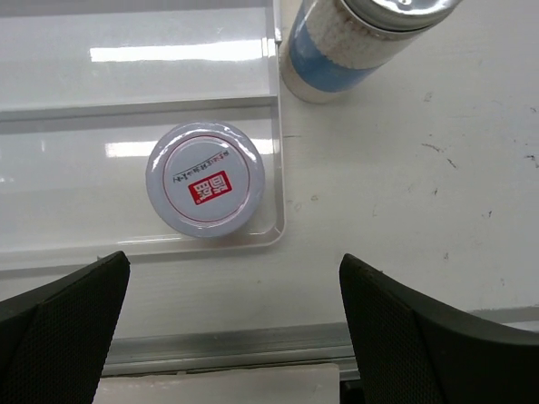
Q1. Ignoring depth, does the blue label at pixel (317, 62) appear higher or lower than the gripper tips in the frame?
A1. The blue label at pixel (317, 62) is higher in the frame.

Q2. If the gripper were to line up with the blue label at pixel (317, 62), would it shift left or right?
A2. Confirmed: right.

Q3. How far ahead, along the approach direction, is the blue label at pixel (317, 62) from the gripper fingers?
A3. 11.4 cm along the approach axis.

